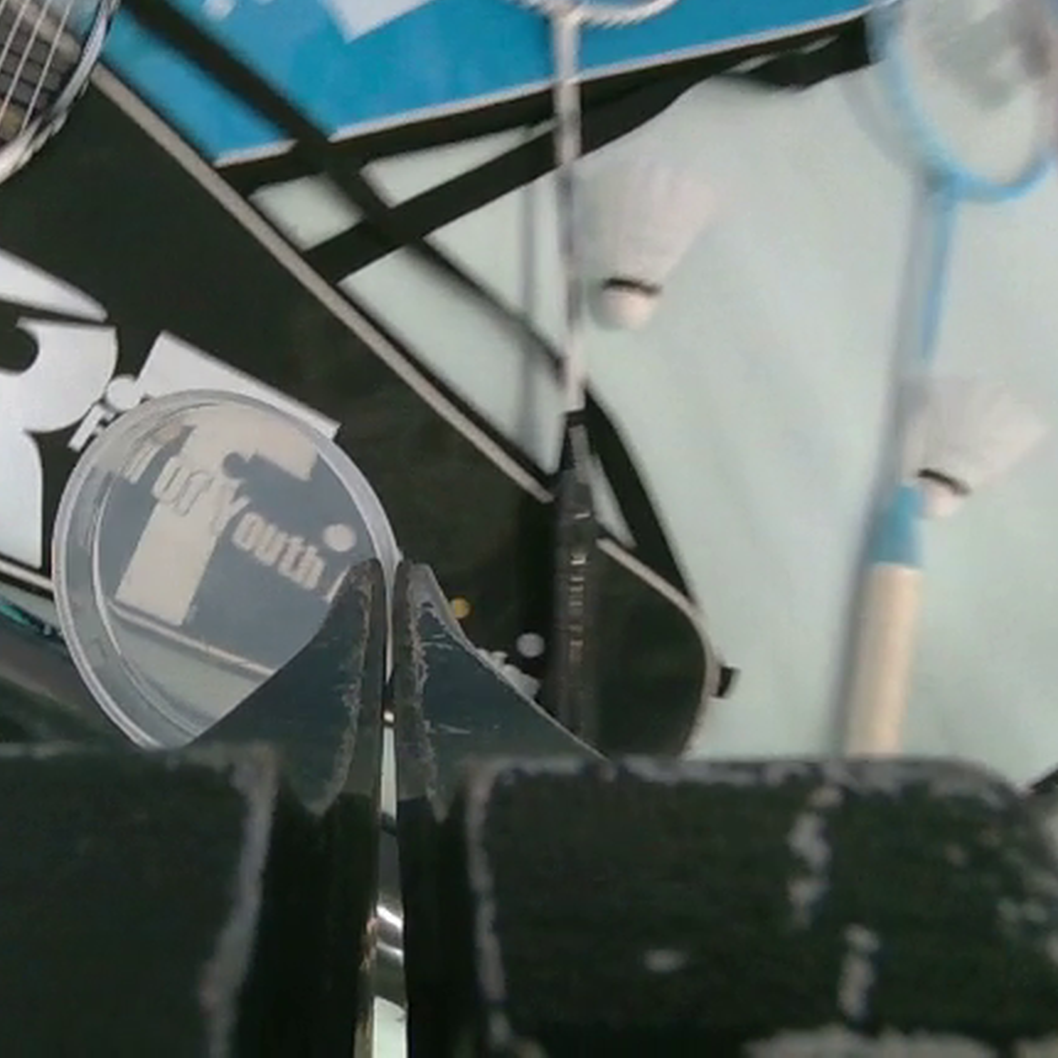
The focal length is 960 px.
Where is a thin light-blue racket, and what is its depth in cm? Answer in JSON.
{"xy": [973, 38], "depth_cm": 62.3}
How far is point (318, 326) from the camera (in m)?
0.410
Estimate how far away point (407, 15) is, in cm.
46.0
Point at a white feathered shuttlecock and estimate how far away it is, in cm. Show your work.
Pixel: (978, 431)
Edge pixels: (928, 389), (993, 478)
Size in pixels = √((993 - 928)² + (478 - 389)²) = 110 px
Real size ≈ 6.1 cm
Distance = focal length · real size / size in pixels = 960 · 6.1 / 110 = 53.2 cm
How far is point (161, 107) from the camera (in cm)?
39.6
